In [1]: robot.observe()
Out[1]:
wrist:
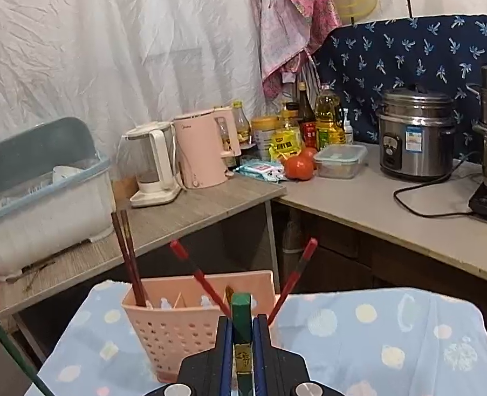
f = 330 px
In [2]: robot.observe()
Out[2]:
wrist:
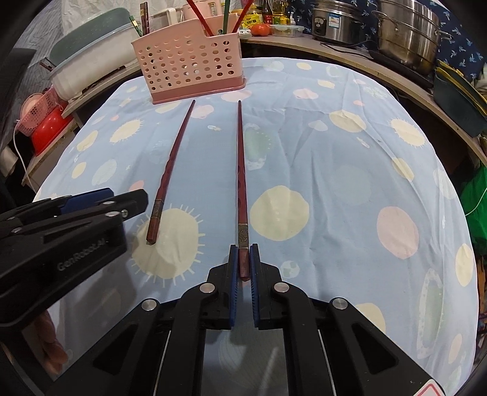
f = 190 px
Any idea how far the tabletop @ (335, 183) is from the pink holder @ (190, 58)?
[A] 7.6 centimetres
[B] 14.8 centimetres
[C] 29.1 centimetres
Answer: C
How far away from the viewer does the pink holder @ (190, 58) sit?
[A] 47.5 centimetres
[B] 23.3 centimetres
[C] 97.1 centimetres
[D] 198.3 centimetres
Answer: B
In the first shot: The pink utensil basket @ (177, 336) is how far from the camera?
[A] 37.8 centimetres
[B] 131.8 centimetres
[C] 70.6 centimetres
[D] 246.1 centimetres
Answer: A
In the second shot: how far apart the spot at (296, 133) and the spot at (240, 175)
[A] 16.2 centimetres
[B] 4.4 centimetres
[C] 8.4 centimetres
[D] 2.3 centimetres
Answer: C
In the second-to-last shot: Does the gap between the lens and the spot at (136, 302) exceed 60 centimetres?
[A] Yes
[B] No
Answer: B
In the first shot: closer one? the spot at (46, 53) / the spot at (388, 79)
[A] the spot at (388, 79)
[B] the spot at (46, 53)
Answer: B
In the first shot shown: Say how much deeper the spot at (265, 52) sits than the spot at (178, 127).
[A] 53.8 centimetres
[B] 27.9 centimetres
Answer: B
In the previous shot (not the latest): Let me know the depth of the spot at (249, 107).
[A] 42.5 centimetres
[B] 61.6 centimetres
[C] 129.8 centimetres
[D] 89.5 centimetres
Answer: C
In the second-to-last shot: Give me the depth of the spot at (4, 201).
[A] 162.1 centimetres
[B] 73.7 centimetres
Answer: B
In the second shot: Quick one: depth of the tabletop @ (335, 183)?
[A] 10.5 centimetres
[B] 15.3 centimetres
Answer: B
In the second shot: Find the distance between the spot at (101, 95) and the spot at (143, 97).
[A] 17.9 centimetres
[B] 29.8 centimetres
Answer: B
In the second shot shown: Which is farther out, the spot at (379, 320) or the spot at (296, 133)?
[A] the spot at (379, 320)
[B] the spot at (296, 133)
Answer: B
